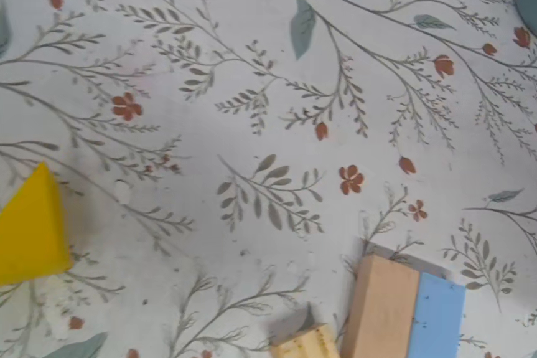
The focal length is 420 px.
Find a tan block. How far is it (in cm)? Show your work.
Location: (374, 336)
Edges: (349, 316), (411, 326)
Span in pixels = sqrt((411 - 349)**2 + (326 - 316)**2) = 63 px
Actual span ~ 3.3 cm
Distance from the camera = focal length * actual span / span in pixels = 420 * 3.3 / 63 = 22.0 cm
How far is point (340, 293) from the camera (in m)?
0.229
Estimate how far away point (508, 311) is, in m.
0.254
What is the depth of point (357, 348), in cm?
21.0
